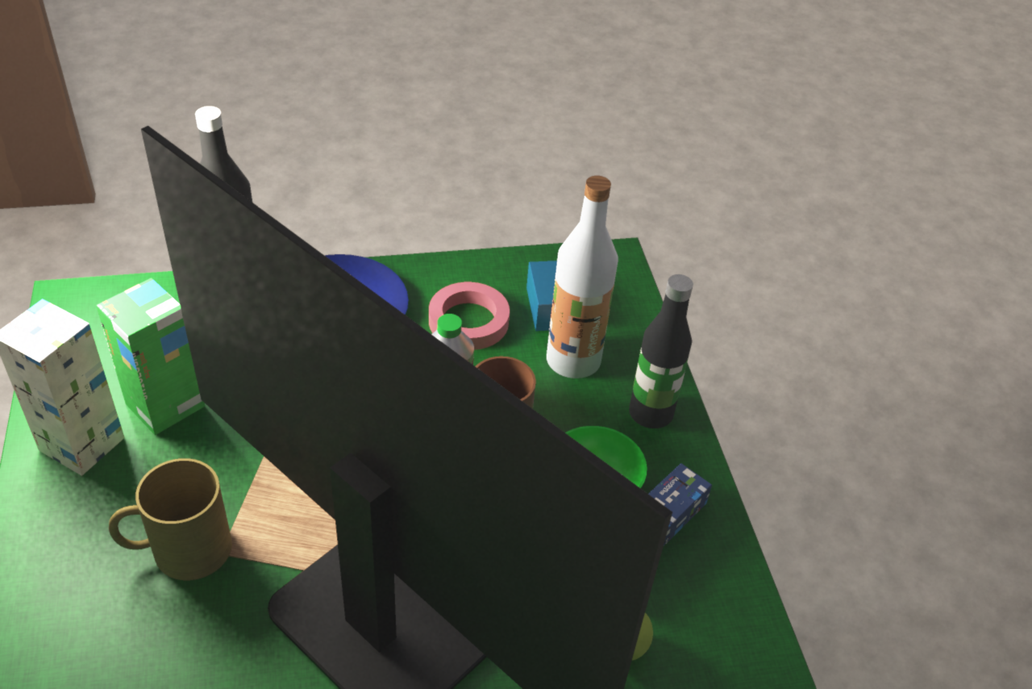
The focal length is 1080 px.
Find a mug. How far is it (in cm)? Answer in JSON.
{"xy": [176, 501], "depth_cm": 124.3}
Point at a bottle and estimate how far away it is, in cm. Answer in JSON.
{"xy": [663, 358], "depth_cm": 132.5}
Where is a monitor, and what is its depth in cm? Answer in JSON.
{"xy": [404, 468], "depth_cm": 94.3}
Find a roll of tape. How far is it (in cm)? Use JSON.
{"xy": [476, 297], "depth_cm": 155.5}
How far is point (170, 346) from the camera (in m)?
1.29
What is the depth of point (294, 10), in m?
3.75
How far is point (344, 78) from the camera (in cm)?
346.9
